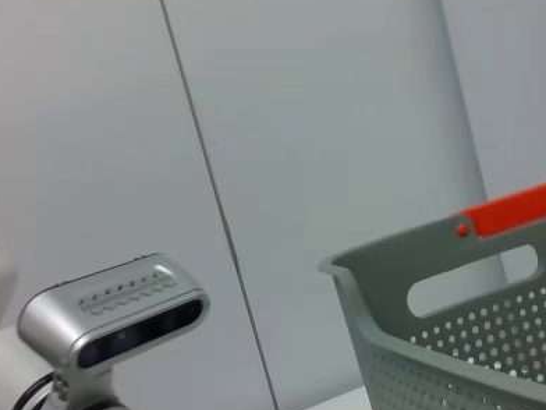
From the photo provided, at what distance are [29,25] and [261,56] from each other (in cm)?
22.1

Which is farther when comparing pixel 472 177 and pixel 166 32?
pixel 472 177

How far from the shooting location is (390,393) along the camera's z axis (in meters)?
0.491

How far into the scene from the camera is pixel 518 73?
0.810 m

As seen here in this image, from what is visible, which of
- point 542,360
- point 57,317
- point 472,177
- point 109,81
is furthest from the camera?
point 472,177

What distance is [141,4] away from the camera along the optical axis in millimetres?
819

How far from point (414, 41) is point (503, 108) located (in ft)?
0.422

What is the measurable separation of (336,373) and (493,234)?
13.59 inches

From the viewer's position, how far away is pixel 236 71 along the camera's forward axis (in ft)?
2.799

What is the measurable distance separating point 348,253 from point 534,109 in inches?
13.05

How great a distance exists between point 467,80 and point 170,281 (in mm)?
497

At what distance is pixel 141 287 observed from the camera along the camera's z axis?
514 mm

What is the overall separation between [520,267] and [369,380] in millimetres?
467

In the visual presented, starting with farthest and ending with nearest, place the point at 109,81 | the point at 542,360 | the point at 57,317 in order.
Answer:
the point at 109,81
the point at 542,360
the point at 57,317

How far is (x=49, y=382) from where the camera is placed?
0.505 meters

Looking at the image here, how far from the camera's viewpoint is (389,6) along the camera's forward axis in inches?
35.45

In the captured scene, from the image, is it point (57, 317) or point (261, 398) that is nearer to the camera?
point (57, 317)

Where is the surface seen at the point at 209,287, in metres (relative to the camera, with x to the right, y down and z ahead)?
(-0.064, 0.084, 0.858)

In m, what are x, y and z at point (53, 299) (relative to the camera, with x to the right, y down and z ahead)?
(-0.128, 0.055, 0.500)

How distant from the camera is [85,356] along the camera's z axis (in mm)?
477

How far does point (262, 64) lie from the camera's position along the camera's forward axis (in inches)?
33.93

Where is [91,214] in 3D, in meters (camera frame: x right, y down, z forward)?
(-0.173, 0.009, 0.814)
